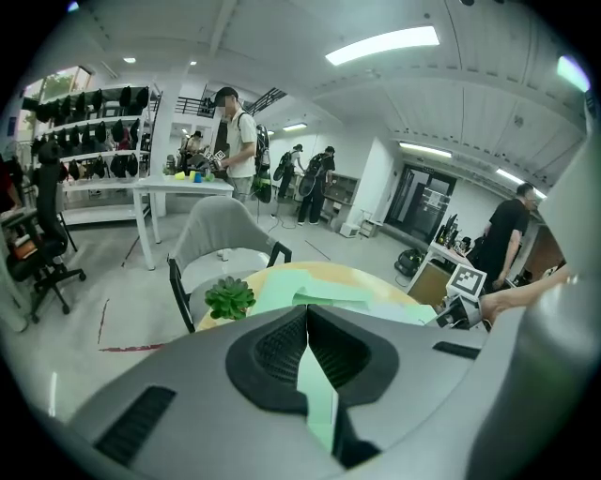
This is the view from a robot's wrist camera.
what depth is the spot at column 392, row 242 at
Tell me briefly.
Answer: Approximately 12.5 ft.
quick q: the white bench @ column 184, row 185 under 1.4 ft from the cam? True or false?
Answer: false
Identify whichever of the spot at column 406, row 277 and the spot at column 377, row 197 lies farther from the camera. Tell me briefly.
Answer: Looks like the spot at column 377, row 197.
